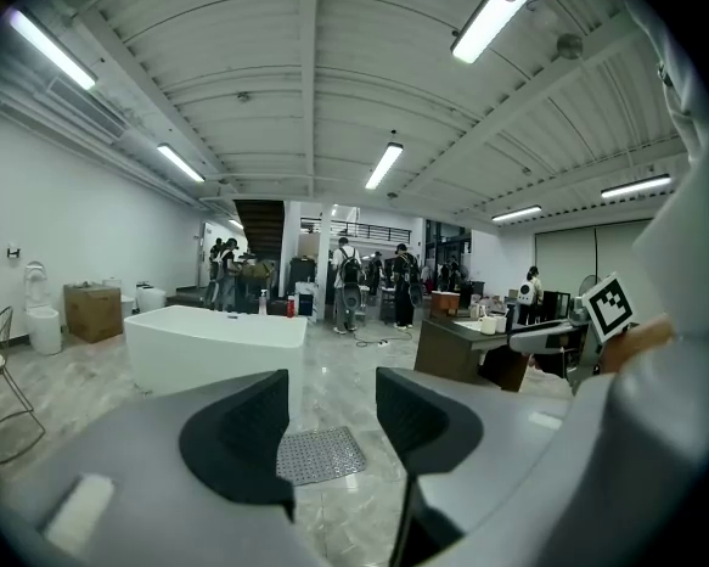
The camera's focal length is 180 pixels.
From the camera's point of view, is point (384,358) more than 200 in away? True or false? false
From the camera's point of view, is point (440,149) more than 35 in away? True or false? true
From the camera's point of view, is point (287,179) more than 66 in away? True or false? true
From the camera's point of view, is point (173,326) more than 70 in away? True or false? false
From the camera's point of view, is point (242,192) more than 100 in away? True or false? true
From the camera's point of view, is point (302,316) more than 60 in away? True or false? true
